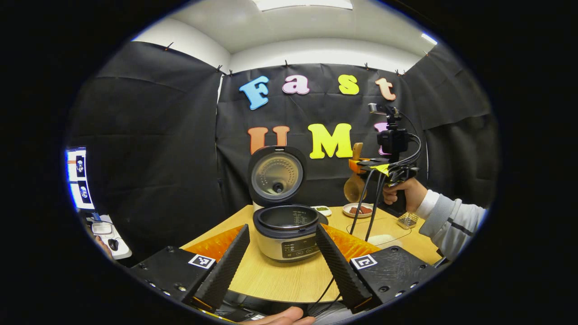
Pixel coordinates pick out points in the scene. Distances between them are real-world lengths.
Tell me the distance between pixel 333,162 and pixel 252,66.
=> roughly 130.5 centimeters
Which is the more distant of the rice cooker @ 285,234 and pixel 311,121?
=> Farther: pixel 311,121
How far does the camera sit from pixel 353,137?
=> 105.2 centimeters.
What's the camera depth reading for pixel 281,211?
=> Maybe 51.9 centimeters.
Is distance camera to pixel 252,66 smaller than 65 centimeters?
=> no
